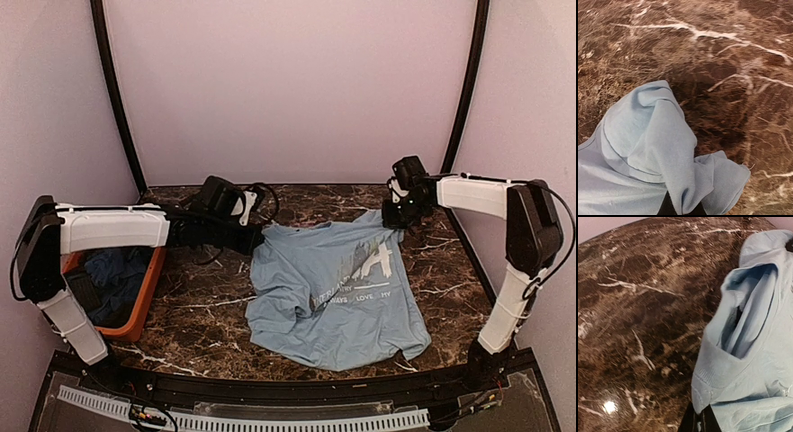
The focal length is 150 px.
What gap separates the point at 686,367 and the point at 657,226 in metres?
0.348

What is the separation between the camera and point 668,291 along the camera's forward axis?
10.62 inches

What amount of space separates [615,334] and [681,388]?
5.22 inches

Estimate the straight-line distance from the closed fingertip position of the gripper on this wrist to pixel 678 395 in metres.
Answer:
0.127

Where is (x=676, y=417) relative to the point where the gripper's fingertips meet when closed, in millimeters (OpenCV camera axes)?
(-23, 80, 103)

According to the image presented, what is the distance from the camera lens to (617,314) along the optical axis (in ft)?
0.794

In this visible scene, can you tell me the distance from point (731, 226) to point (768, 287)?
13.11 inches

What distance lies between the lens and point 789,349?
8.77 inches

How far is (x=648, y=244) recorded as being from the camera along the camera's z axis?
0.311m

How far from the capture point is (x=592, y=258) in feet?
0.921

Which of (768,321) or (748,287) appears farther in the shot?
(748,287)

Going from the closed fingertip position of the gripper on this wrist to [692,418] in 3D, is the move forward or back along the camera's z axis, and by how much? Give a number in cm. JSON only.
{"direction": "back", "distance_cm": 2.3}

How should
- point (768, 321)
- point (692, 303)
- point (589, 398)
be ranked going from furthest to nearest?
point (692, 303) > point (589, 398) > point (768, 321)

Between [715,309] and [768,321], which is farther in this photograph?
[715,309]

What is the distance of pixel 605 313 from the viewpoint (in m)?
0.240

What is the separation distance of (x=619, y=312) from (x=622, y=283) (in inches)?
2.35

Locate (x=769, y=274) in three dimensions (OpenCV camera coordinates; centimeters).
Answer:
(11.4, -6.9, 18.0)

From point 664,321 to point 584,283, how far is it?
0.187m

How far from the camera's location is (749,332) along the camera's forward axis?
0.148 meters

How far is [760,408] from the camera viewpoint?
175mm

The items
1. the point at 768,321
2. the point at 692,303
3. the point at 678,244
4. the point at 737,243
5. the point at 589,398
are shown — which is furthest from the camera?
the point at 737,243

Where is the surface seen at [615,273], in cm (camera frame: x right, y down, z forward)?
(-13.9, -10.1, 27.3)

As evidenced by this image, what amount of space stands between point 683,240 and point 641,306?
200 mm

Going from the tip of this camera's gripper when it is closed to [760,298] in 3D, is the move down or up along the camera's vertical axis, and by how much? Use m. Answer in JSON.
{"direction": "up", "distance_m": 0.085}

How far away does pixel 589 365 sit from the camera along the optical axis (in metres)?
0.205

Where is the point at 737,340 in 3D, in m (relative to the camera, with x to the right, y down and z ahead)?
(0.052, 0.016, 0.148)

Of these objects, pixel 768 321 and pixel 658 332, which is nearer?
pixel 768 321
